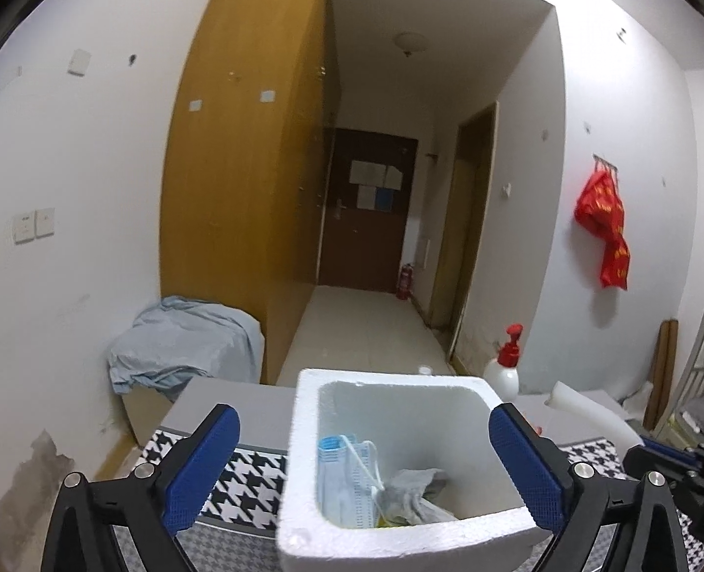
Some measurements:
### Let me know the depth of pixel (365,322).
About 2.881 m from the camera.

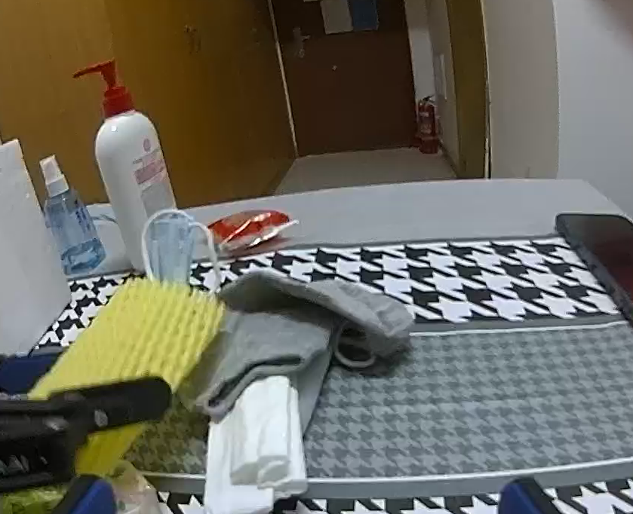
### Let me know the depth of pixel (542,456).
About 0.173 m from the camera.

